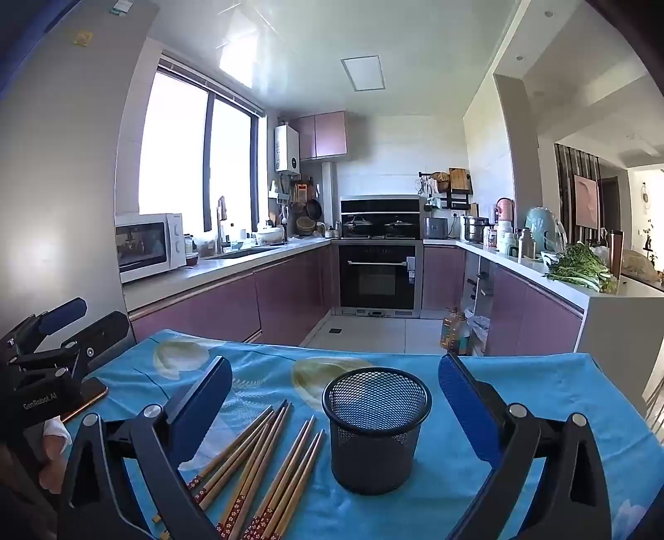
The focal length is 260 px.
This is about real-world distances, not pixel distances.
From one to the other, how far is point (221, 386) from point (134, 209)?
1.393m

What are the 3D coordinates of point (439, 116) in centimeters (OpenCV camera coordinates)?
(127.7, -205.0, 236.7)

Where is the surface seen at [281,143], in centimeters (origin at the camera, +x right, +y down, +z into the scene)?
(-54.0, -151.2, 232.9)

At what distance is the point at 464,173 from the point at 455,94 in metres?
0.946

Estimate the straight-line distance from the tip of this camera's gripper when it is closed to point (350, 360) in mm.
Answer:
282

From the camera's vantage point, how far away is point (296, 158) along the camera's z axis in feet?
8.488

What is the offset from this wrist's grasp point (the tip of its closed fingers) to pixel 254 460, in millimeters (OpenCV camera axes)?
(-84, 145, 84)

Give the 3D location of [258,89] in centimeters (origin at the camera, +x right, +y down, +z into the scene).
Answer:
(-69.5, -183.5, 176.8)

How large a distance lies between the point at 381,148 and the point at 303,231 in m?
1.366

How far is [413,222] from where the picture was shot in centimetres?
258.3

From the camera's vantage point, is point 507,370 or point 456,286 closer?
point 507,370

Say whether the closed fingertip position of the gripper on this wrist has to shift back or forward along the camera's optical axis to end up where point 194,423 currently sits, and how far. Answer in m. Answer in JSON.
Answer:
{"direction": "back", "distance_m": 0.058}

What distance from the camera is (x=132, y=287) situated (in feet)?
2.231

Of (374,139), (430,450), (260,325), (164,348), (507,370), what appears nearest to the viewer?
(430,450)

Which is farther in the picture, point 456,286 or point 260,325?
point 456,286

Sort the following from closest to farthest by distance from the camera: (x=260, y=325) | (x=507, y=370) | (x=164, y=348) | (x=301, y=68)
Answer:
1. (x=507, y=370)
2. (x=164, y=348)
3. (x=260, y=325)
4. (x=301, y=68)

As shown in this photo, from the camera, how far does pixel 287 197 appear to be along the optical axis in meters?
2.568

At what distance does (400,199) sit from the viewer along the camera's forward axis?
103.60 inches

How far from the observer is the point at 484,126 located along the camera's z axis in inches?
66.33

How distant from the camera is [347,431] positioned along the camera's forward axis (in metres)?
0.160

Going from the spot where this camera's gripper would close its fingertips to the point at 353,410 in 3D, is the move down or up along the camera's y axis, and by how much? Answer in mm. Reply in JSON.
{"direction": "down", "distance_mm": 76}

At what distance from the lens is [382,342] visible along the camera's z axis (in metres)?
2.034

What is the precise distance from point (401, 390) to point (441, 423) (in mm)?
108

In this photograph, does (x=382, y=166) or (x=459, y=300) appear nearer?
(x=459, y=300)

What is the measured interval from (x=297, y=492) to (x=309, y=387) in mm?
180

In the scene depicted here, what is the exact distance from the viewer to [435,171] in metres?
2.560

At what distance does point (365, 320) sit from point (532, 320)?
1.803 metres
